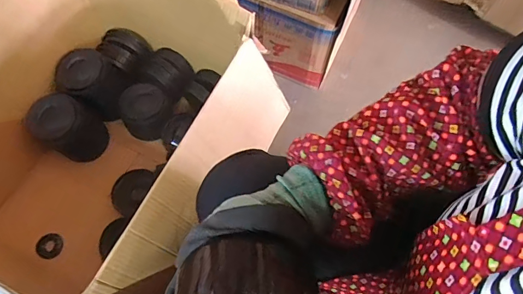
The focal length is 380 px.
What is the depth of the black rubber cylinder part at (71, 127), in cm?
94.8
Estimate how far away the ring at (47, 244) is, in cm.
92.0
